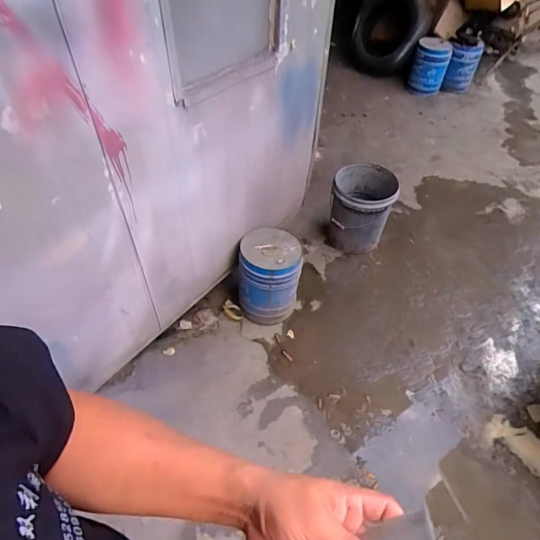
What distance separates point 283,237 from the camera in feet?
6.038

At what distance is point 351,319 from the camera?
2006 mm

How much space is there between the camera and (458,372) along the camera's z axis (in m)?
1.793

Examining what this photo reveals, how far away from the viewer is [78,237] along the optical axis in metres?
1.042

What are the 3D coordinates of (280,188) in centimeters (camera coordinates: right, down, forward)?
(4.8, -37.6, 185.8)

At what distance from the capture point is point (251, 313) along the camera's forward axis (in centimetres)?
191.6

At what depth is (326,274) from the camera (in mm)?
2147

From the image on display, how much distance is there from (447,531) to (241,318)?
116.6 centimetres

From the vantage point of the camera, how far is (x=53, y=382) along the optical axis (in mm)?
356

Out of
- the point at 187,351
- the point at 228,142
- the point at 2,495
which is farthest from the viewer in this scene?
the point at 187,351

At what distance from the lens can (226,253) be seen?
68.59 inches

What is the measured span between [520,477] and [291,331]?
3.472 ft

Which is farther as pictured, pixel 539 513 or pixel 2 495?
pixel 539 513

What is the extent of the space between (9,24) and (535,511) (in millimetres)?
2043

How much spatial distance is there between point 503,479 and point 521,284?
1.088 metres

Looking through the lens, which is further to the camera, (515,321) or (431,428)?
(515,321)

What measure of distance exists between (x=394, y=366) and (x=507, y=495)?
61.0 cm

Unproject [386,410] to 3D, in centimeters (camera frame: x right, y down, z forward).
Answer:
(48.3, 58.0, 165.9)

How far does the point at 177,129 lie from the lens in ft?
3.796

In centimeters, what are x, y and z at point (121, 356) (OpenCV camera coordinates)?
(-53.0, 30.9, 144.0)

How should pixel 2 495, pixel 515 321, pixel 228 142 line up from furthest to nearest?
pixel 515 321 → pixel 228 142 → pixel 2 495

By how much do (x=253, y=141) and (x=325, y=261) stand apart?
0.964m
